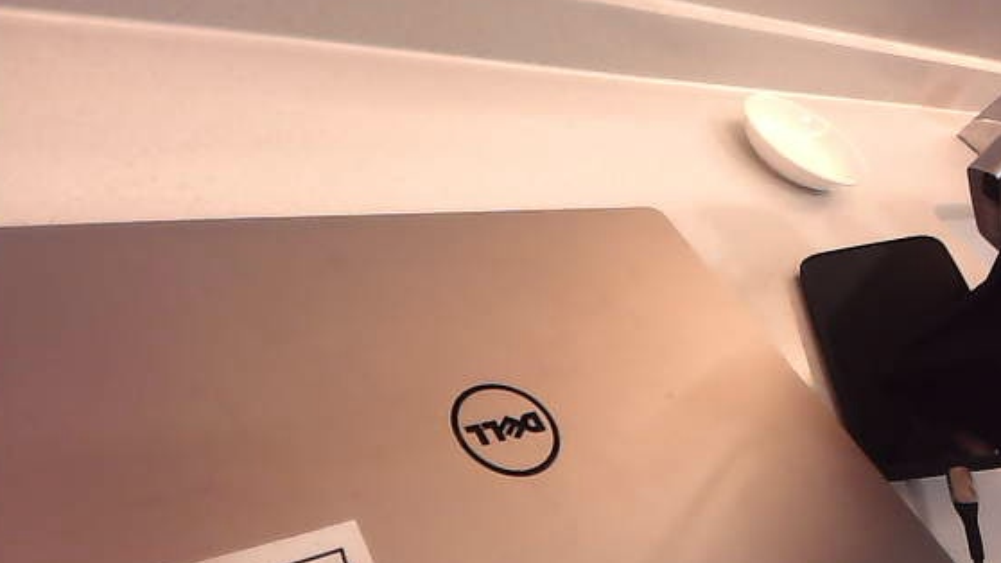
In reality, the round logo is 4.0 centimeters wide.
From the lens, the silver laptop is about 28.4 centimeters away.
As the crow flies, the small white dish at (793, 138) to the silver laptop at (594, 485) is 42.4 centimeters.
